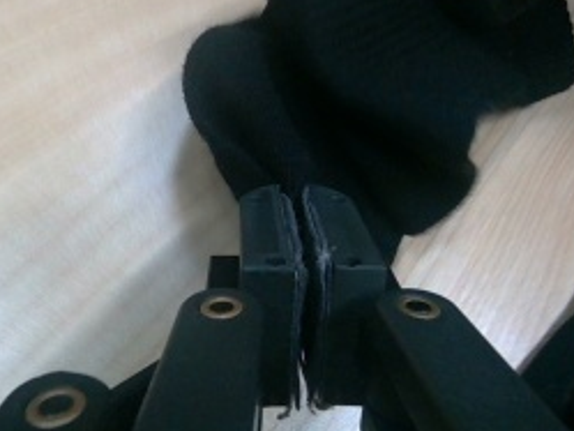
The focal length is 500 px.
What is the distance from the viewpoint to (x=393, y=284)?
84 mm

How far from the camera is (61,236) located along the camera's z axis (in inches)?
4.76

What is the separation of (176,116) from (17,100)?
0.045m

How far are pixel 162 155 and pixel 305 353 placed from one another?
77mm

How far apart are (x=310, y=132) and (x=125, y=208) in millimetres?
52

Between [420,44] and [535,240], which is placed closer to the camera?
[420,44]

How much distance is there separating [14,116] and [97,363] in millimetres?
73

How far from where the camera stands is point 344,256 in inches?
3.17

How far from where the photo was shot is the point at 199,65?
119 millimetres

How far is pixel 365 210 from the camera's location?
0.134 metres

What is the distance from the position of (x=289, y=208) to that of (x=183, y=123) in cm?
6.2

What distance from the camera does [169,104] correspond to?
0.147 metres

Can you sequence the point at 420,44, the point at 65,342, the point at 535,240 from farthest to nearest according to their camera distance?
the point at 535,240 → the point at 420,44 → the point at 65,342

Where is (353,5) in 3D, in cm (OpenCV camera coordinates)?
(1.5, -4.9, 11.7)

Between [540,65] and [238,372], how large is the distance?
0.523ft

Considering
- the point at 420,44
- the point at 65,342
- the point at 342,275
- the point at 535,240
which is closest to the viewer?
the point at 342,275

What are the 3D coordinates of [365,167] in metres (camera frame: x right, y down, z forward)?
(0.020, -0.013, 0.132)

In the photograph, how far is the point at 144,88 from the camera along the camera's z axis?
14.8 cm

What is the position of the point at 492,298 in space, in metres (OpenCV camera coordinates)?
(0.057, 0.023, 0.144)

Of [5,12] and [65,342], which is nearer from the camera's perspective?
[65,342]

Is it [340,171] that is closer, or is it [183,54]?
[340,171]

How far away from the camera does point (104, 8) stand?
0.159m

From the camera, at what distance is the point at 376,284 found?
79 millimetres
